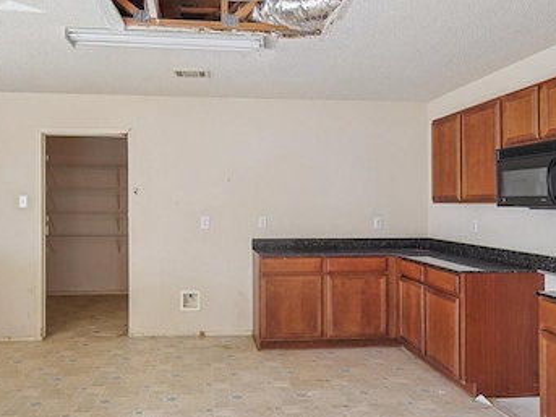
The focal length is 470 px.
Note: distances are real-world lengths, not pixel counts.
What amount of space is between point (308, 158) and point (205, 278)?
1544mm

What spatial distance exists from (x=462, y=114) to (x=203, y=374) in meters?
2.83

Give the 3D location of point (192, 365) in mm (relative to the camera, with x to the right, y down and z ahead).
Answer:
(-686, 1236, 3675)

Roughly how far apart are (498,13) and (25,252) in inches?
164

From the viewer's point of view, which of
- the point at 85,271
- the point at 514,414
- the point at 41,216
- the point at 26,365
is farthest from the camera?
the point at 85,271

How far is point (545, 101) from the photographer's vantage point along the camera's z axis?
9.35ft

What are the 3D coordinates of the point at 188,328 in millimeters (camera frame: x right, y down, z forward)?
(-867, 1148, 4472)

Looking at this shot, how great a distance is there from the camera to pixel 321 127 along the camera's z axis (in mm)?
4659

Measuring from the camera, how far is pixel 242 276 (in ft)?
14.9

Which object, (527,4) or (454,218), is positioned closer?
(527,4)

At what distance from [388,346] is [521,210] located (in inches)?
64.0

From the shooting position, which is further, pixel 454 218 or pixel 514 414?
pixel 454 218

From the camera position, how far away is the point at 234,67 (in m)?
3.47

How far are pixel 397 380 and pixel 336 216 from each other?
1.72 meters

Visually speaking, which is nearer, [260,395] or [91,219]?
[260,395]

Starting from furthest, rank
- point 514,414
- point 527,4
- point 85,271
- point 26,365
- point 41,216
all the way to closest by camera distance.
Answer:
point 85,271 > point 41,216 > point 26,365 > point 514,414 > point 527,4

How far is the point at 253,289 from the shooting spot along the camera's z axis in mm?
4455

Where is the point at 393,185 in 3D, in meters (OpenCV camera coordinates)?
(1.13, -0.23, 4.77)

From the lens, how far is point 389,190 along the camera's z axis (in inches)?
188

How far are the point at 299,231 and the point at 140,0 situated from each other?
263cm

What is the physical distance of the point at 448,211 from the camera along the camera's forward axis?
4.49 meters

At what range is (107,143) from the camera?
21.2 feet

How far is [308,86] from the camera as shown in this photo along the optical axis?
13.4ft
